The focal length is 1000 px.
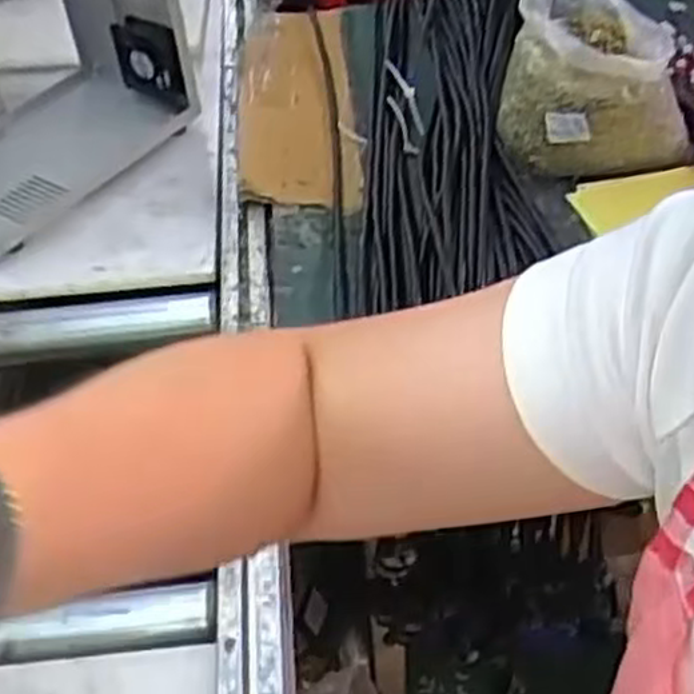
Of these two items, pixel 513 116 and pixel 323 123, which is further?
pixel 323 123

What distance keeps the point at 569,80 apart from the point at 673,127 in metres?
0.114

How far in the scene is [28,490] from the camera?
292 millimetres

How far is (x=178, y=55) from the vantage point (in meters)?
1.046

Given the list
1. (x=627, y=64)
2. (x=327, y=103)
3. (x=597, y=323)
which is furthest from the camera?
(x=327, y=103)

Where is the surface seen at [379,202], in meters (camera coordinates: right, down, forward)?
(0.032, -0.139, 0.968)

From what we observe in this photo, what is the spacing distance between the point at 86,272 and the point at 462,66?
19.13 inches

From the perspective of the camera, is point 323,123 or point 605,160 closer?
point 605,160

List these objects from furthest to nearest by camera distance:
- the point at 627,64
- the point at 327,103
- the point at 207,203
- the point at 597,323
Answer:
the point at 327,103, the point at 207,203, the point at 627,64, the point at 597,323

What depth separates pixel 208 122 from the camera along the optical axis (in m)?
1.059

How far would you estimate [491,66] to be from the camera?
112.3 centimetres

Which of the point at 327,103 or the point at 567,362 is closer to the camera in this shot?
the point at 567,362

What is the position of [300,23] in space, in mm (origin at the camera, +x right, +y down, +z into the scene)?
(-55, -390, 1220)

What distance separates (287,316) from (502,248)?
19.5 cm

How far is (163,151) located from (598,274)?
2.570 feet

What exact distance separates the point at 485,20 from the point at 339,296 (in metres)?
0.477

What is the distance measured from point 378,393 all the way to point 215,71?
0.844 m

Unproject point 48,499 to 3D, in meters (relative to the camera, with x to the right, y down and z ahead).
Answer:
(-0.087, 0.045, 0.296)

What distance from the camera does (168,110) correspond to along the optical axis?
3.452 ft

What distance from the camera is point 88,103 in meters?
1.066

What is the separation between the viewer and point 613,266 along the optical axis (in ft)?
1.022

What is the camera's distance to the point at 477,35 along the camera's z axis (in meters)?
1.155

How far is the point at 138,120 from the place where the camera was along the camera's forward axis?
41.31 inches
